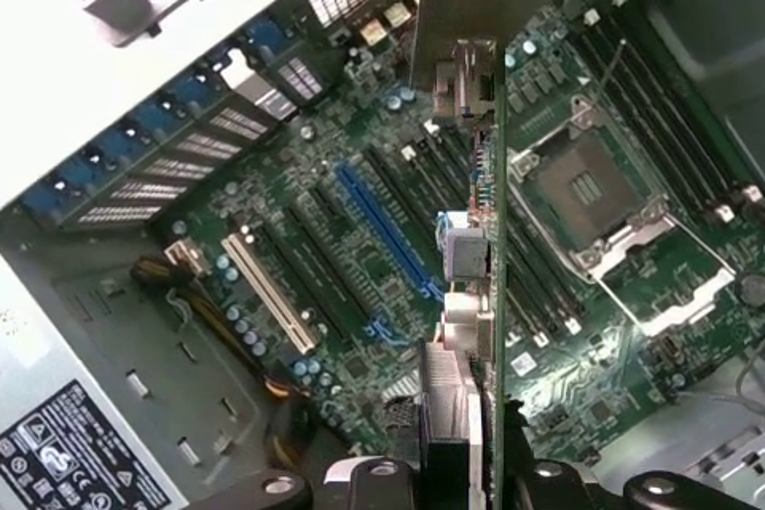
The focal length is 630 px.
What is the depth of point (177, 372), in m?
0.32
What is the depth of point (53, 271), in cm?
27.5
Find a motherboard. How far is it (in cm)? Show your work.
Pixel: (644, 281)
Edge pixels: (352, 54), (627, 428)
Size in pixels = √((627 − 352)² + (428 − 54)²) = 464 px
Physical size ≈ 29.0 cm
Distance = focal length × physical size / size in pixels = 630 × 29.0 / 464 = 39.4 cm
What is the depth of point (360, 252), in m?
0.39
